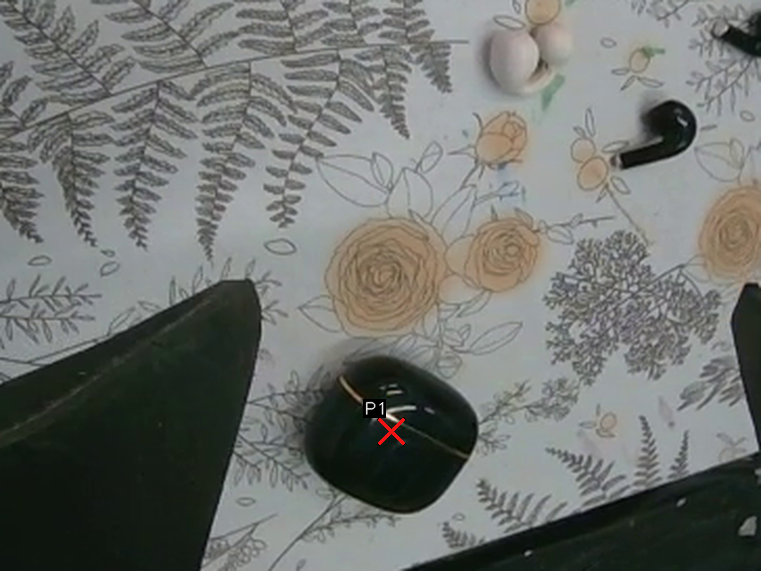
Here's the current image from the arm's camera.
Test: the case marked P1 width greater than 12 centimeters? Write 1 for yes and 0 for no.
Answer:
0
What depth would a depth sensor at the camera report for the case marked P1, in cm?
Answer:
25 centimeters
